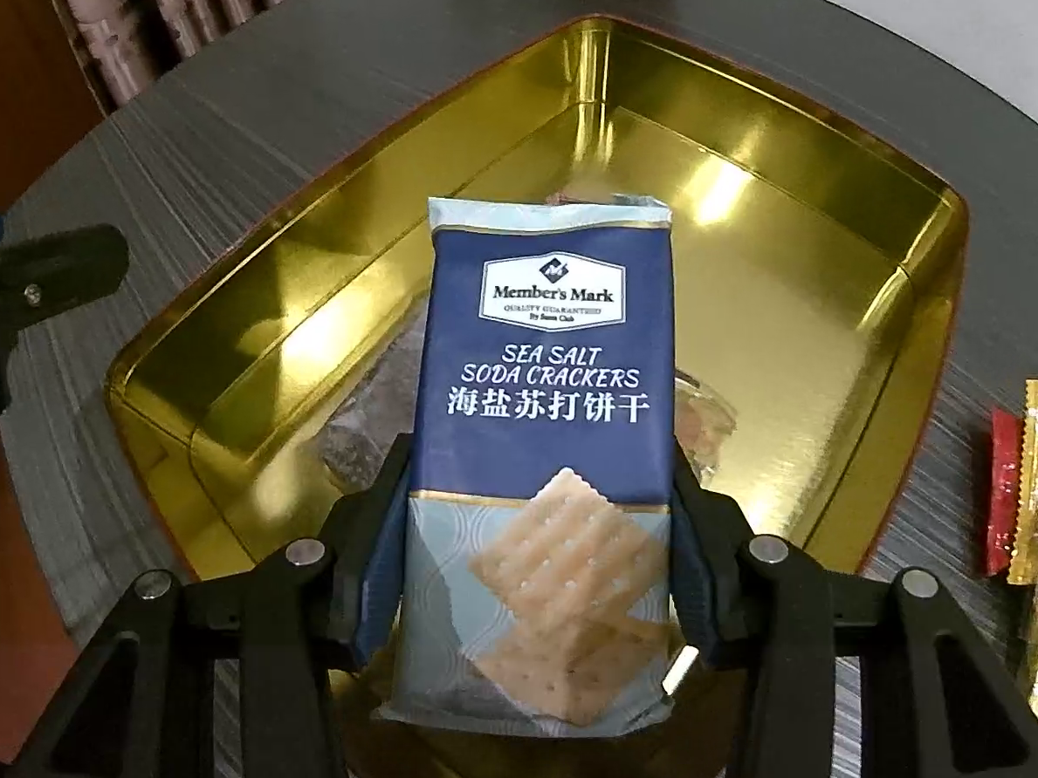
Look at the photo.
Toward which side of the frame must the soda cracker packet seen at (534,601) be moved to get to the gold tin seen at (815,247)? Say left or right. right
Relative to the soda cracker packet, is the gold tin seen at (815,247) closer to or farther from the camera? farther
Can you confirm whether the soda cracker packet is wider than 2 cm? yes
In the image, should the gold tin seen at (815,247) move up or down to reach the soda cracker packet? down
